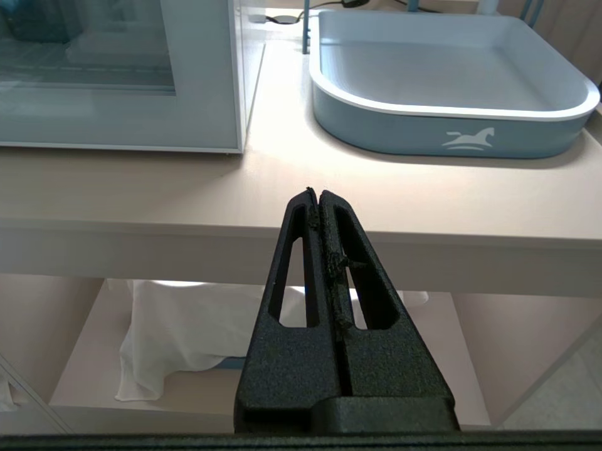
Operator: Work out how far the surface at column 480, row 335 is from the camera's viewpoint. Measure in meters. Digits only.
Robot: 0.803
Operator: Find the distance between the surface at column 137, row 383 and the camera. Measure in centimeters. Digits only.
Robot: 73.9
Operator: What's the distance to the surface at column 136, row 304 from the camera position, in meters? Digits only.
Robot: 0.661
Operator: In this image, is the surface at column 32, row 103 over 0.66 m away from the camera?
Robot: No.
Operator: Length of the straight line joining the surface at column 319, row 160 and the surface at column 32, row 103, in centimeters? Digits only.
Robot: 30.2
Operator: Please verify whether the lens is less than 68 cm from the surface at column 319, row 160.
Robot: Yes.
